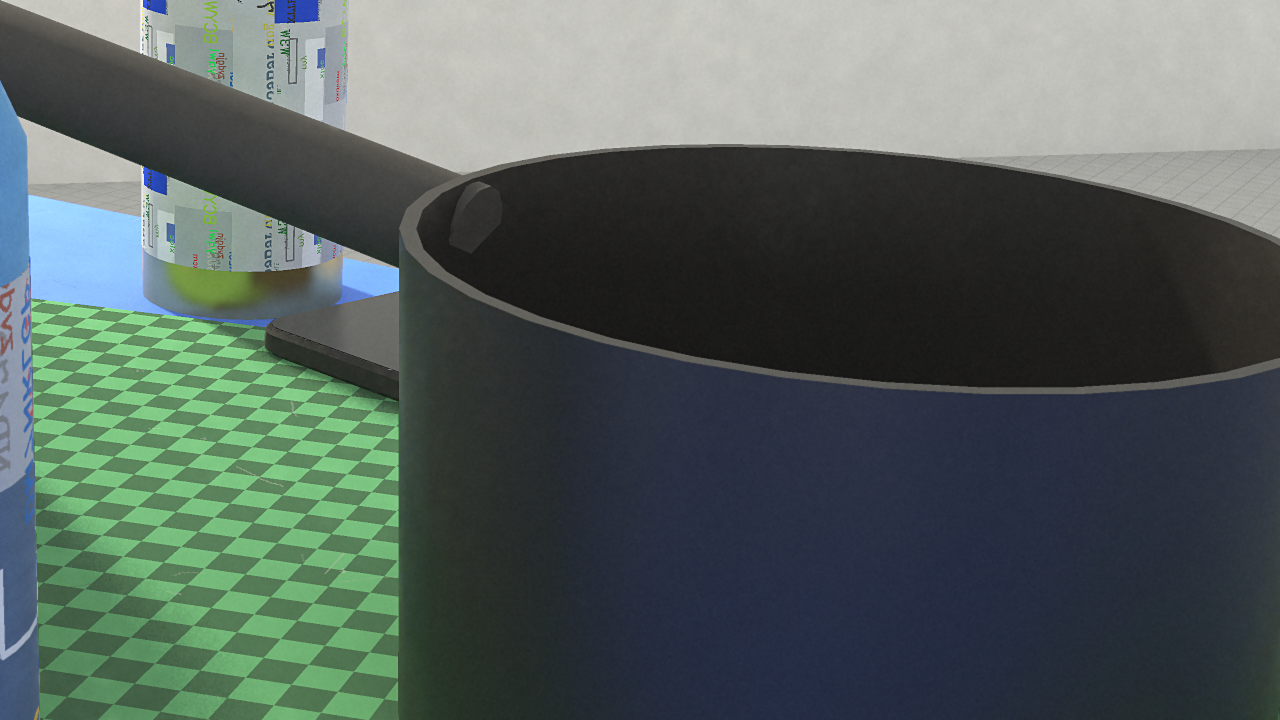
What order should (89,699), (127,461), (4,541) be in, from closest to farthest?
(4,541), (89,699), (127,461)

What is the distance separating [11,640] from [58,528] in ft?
0.596

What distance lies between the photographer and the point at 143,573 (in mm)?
477

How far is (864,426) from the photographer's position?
32.4 cm

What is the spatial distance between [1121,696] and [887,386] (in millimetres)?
67

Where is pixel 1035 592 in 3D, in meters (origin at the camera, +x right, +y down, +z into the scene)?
(0.060, 0.035, 0.335)

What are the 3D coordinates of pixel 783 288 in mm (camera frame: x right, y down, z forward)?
(32, -16, 489)

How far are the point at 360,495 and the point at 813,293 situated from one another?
0.399 feet

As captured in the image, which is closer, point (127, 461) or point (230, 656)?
point (230, 656)

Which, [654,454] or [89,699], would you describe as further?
[89,699]

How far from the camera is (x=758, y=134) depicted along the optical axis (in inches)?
165.10

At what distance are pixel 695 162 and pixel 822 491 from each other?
6.32 inches

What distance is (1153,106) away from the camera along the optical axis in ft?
14.822

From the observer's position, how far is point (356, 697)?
0.427 meters

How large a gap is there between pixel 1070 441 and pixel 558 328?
0.079 meters

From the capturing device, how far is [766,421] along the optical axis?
32.6 centimetres

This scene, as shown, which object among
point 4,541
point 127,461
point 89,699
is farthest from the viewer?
point 127,461

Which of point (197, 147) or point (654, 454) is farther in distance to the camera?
point (197, 147)

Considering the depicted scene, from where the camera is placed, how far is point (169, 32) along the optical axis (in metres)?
0.646

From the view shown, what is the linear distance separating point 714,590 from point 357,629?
140 millimetres

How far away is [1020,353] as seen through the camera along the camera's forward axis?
480mm

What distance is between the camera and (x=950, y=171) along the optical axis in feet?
1.568

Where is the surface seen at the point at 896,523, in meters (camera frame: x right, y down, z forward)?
(0.038, 0.024, 0.328)
